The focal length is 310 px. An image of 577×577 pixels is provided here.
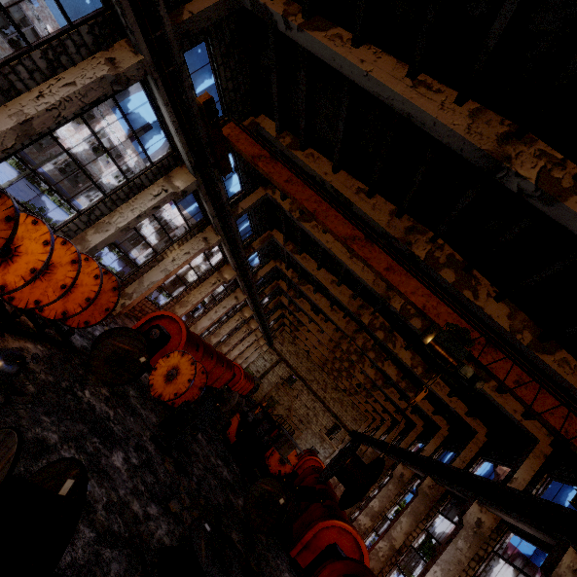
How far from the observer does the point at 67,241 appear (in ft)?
25.2

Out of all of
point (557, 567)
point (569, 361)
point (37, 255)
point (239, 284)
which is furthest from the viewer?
point (239, 284)

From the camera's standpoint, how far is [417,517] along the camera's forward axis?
15548mm

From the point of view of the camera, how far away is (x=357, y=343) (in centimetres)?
2332

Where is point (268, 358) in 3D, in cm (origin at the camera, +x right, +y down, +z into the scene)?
(-300, 1035, 4547)

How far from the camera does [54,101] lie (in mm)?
7622

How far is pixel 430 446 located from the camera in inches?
815

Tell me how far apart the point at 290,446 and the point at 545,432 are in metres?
10.6

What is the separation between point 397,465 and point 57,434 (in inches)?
819

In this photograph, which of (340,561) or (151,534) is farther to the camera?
(340,561)

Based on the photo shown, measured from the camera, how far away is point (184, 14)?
8.74 m

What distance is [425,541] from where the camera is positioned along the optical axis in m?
61.1

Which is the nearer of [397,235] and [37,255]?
[37,255]

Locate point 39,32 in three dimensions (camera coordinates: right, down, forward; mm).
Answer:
(-16988, -17418, 21649)

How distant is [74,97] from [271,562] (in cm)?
1405

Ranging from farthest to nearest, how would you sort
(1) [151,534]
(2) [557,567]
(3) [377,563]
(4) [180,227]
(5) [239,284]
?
(4) [180,227] > (5) [239,284] > (3) [377,563] > (2) [557,567] > (1) [151,534]

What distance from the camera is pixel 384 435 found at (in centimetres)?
3253

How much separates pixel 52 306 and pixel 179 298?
38.6 ft

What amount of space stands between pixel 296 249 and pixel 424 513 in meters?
16.5

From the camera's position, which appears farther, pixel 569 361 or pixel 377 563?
pixel 377 563

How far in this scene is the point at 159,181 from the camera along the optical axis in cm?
1232

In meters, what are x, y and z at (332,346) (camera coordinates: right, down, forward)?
(4.55, 6.11, 32.24)

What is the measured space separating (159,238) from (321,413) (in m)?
33.2
